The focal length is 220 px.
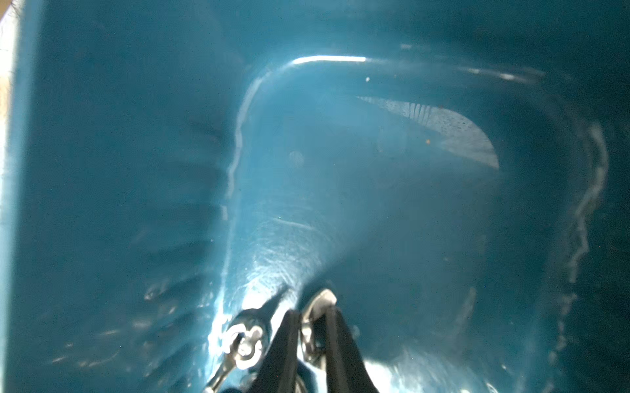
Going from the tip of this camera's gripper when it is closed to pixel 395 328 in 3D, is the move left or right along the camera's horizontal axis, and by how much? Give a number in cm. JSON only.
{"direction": "right", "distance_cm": 3.5}

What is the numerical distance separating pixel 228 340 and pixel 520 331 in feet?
0.396

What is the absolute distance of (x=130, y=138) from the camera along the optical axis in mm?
67

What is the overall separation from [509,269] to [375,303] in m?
0.052

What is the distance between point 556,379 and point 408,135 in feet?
0.327

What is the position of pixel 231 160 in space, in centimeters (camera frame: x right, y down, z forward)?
(-3.7, -1.5, 10.1)

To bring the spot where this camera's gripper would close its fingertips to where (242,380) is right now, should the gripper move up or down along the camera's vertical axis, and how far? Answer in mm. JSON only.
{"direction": "down", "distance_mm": 29}

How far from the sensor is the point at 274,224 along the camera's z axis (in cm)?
10.1

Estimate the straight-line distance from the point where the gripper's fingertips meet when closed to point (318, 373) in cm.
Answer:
2.4

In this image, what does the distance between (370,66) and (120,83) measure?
0.281 feet

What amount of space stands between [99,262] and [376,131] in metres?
0.103

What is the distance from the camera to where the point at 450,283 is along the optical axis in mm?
89

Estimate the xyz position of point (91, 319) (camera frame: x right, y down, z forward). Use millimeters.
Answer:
(-66, 34, 66)

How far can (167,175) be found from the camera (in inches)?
3.13

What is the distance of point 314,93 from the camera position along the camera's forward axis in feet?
0.313

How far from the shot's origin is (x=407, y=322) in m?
0.092

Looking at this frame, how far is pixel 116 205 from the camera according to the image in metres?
0.067

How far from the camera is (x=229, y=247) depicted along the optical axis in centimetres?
10.5

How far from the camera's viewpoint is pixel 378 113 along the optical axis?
91 mm

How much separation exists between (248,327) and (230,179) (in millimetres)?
64

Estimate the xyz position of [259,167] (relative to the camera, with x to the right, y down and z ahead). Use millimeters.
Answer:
(-24, -12, 101)

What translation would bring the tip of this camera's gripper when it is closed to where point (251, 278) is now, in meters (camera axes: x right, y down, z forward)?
(-0.029, -0.015, 0.008)
